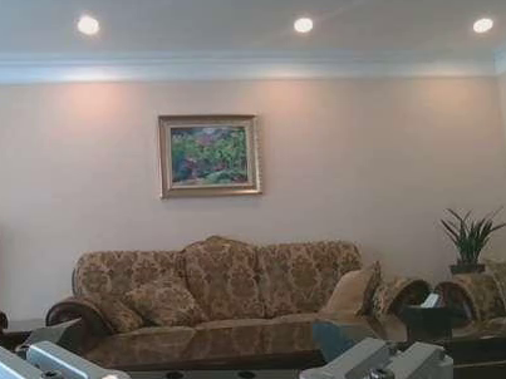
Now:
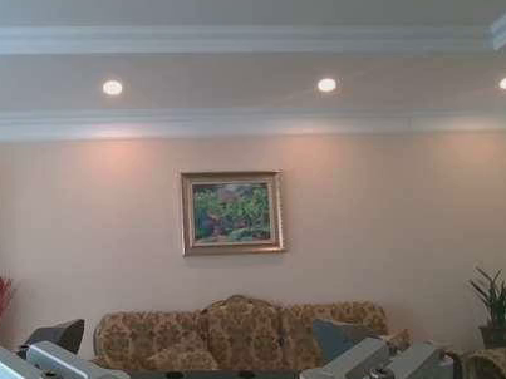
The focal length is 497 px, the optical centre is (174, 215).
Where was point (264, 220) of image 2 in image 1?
[241, 163]
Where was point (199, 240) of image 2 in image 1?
[176, 182]
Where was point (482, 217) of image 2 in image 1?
[455, 161]
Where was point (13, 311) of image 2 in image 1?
out of view
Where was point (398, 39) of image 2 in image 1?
out of view
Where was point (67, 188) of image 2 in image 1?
[43, 131]
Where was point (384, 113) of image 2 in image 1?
[361, 58]
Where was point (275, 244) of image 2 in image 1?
[252, 186]
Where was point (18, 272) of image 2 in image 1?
out of view
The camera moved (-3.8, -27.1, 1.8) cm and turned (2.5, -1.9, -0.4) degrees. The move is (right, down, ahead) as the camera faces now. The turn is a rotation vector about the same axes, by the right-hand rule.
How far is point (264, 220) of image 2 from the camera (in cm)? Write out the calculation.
Match in image 1: (241, 163)
Lens distortion: small
With the camera's turn undone = (241, 163) rotated by (-2.5, 1.9, 0.4) degrees = (258, 185)
Disparity in y = 185 - 220 = -35 px
Pixels from centre = 185 - 215 = -30 px
Depth = (focal length · move down - pixels from centre · move ahead) / disparity = (497 · (-27.1) - (-30) · 1.8) / (-35) = (-13468.7 - (-54)) / (-35) = -13414.7 / (-35) = 383.3 cm
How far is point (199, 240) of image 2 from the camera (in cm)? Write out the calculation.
Match in image 1: (176, 182)
Lens distortion: small
With the camera's turn undone = (176, 182) rotated by (-2.5, 1.9, 0.4) degrees = (193, 204)
Disparity in y = 204 - 240 = -36 px
Pixels from centre = 204 - 215 = -11 px
Depth = (focal length · move down - pixels from centre · move ahead) / disparity = (497 · (-27.1) - (-11) · 1.8) / (-36) = (-13468.7 - (-19.8)) / (-36) = -13448.9 / (-36) = 373.6 cm
